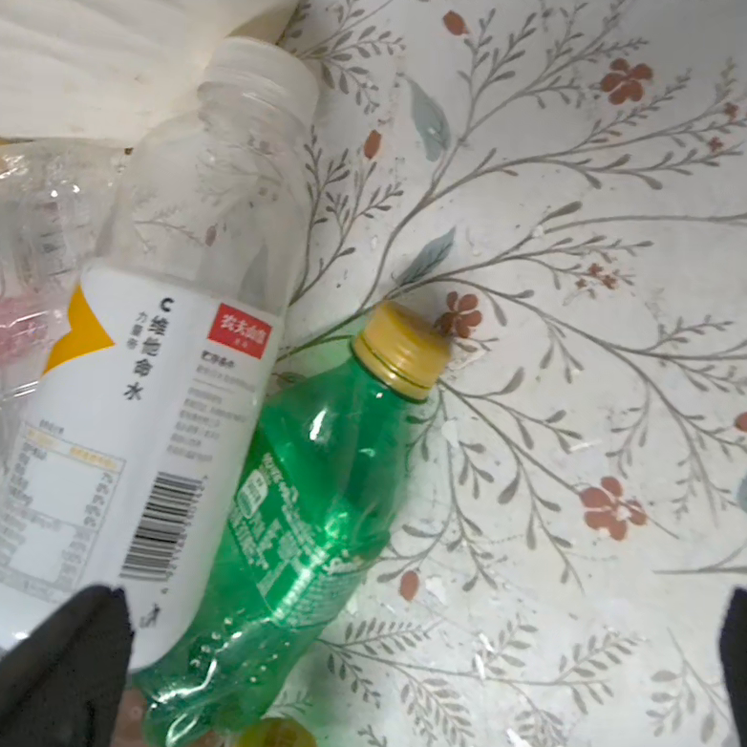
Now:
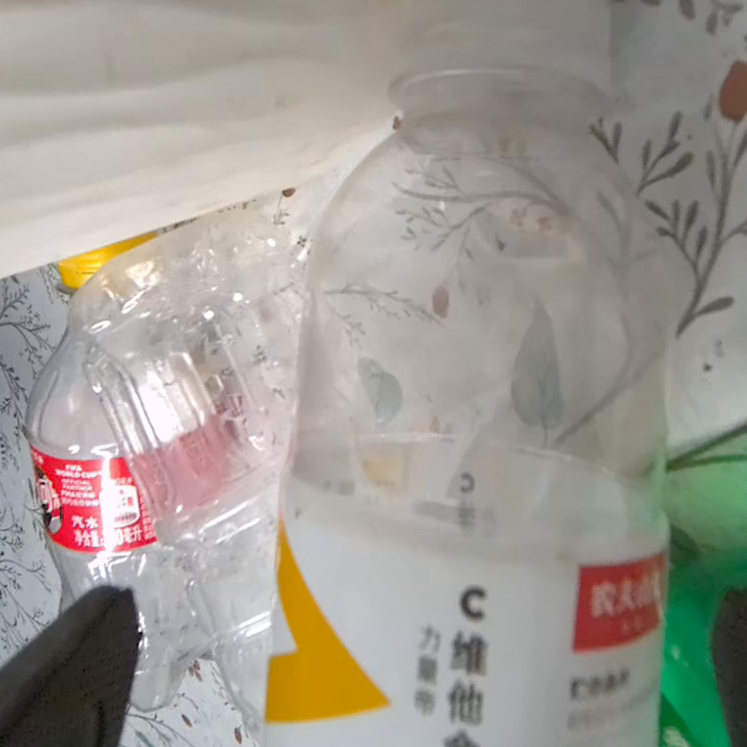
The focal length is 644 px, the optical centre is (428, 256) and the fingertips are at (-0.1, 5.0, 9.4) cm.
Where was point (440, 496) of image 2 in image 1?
[165, 264]
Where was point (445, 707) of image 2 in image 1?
[140, 347]
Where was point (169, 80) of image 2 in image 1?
[87, 46]
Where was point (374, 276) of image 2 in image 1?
[165, 168]
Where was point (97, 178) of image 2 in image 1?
[28, 79]
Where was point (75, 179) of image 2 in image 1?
[17, 76]
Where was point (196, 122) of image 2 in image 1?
[91, 72]
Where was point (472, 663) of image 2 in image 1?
[159, 330]
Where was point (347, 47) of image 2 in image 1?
[180, 62]
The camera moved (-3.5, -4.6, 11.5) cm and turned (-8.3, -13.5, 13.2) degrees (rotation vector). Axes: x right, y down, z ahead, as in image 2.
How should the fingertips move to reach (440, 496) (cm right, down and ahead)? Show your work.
Same point in image 1: (165, 264)
Lens distortion: small
Without the rotation = (165, 264) rotated by (8.3, 13.5, -13.2) degrees = (326, 213)
Disparity in y = 213 - 496 = -283 px
Pixels from centre = 213 - 256 = -43 px
Depth = (focal length * move down - pixels from centre * move ahead) / disparity = (644 * (-4.6) - (-43) * 11.5) / (-283) = (-2962.4 - (-494.5)) / (-283) = -2467.9 / (-283) = 8.7 cm
Right of the camera ≈ 0.2 cm
Down from the camera ≈ 3.0 cm
From the fingertips = (right, down, depth) - fingertips = (0.2, 3.0, 8.7) - (-0.1, 5.0, 9.4) = (0.3, -2.0, -0.7) cm
Would closing now pinch that exact spot? no
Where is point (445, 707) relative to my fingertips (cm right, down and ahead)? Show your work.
Same point in image 1: (140, 347)
Lens distortion: small
Without the rotation = (140, 347) rotated by (8.3, 13.5, -13.2) degrees = (325, 292)
Disparity in y = 292 - 707 = -415 px
Pixels from centre = 292 - 256 = 36 px
Depth = (focal length * move down - pixels from centre * move ahead) / disparity = (644 * (-4.6) - 36 * 11.5) / (-415) = (-2962.4 - 414) / (-415) = -3376.4 / (-415) = 8.1 cm
Right of the camera ≈ 0.2 cm
Down from the camera ≈ 5.3 cm
From the fingertips = (right, down, depth) - fingertips = (0.2, 5.3, 8.1) - (-0.1, 5.0, 9.4) = (0.3, 0.3, -1.3) cm
Would closing now pinch that exact spot? yes
